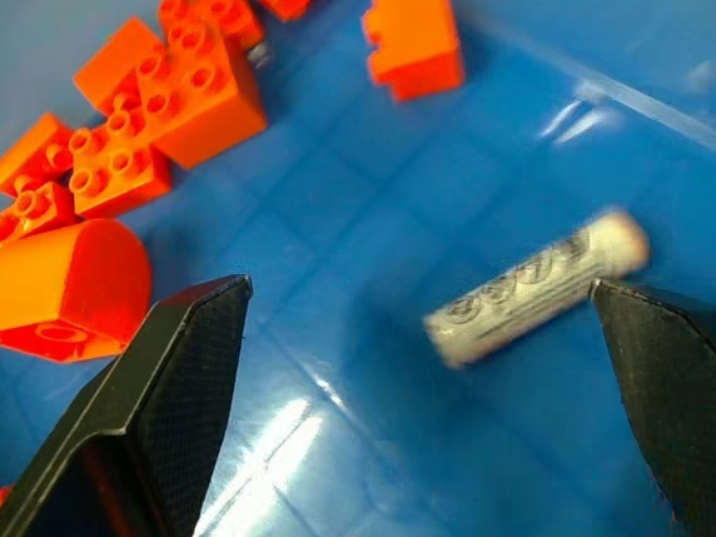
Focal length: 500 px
**Give your best guess for how wide the battery is. In mm, please.**
14 millimetres

**Compute the real length of the battery.
1: 107 millimetres
2: 53 millimetres
3: 216 millimetres**
2

**When you look at this photo, can you tell me which of the two, the blue bin or the battery, is positioned farther away from the camera that took it?
1: the battery
2: the blue bin**
2

